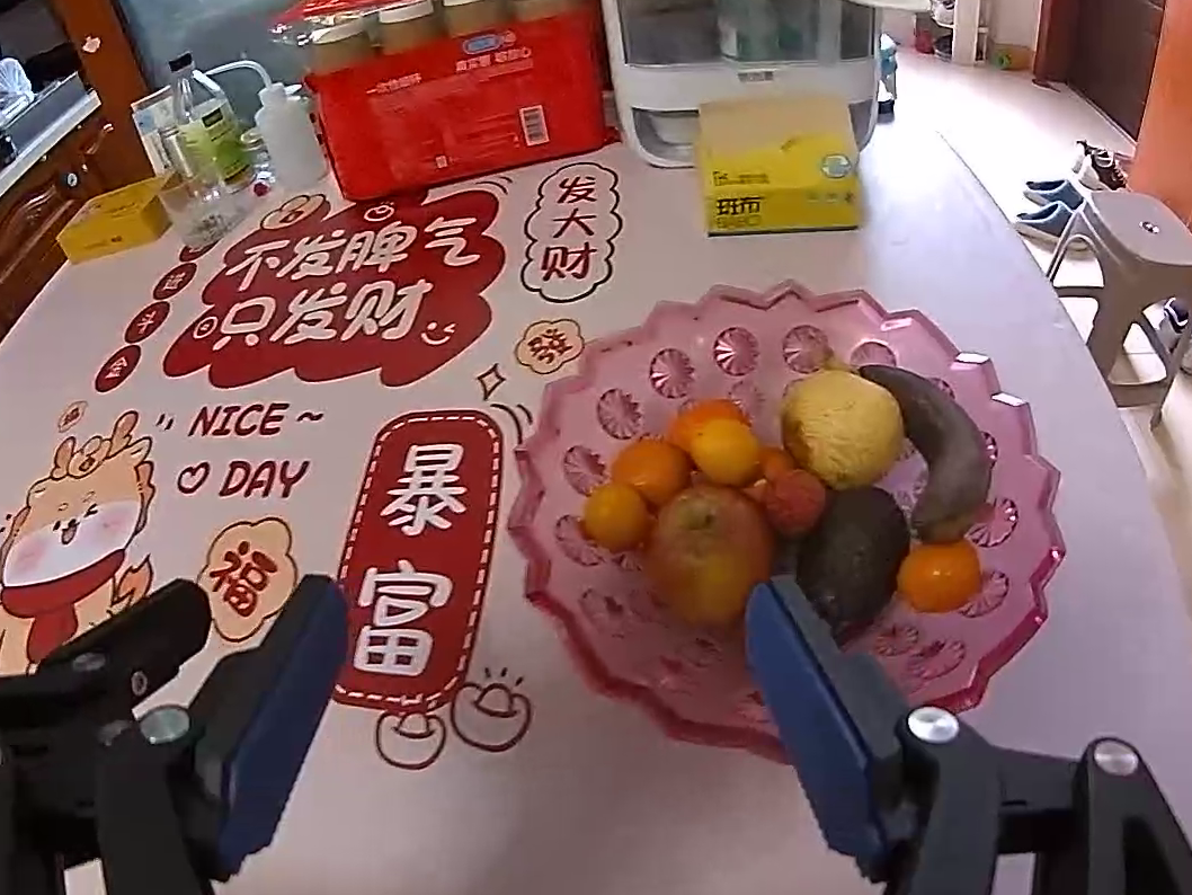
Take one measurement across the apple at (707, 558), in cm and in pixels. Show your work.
True size ~ 6.5 cm
Edge pixels: (687, 621), (730, 491)
Apparent size = sqrt((730 - 687)**2 + (621 - 491)**2) = 137 px
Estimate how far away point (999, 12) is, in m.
2.279
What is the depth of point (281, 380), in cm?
52.9
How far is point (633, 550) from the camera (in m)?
0.335
